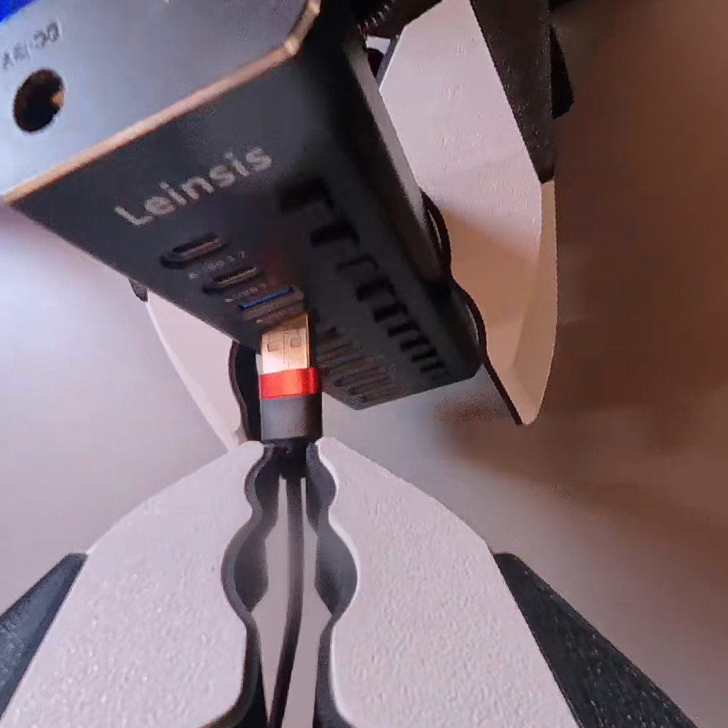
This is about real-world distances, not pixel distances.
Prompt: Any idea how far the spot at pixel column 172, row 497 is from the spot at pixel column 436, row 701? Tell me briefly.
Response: Just about 2.2 inches.

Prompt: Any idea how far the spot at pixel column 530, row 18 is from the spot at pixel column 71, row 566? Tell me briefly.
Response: Just about 5.3 inches.

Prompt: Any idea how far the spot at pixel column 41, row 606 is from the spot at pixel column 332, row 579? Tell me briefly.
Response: Just about 1.7 inches.

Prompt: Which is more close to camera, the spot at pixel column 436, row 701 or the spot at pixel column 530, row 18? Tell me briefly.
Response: Pretty sure it's the spot at pixel column 436, row 701.

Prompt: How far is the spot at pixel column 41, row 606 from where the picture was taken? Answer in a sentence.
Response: The camera is 3.0 inches from the spot at pixel column 41, row 606.

